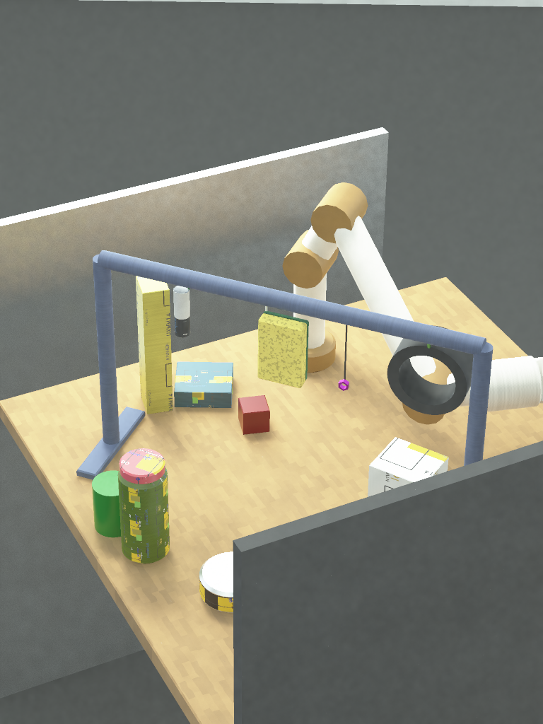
The distance between the lens and the cylinder at pixel (x=107, y=504) is 2.46m.
The sponge at pixel (x=283, y=348) sits 2.41m from the camera.
From where the picture was taken, the box at pixel (x=154, y=345) is about 2.65m away.
Between the spot at (x=524, y=338) and the spot at (x=344, y=471), the lens is nearest to the spot at (x=344, y=471).
The z-distance from the camera to the spot at (x=122, y=428) is 2.67m.
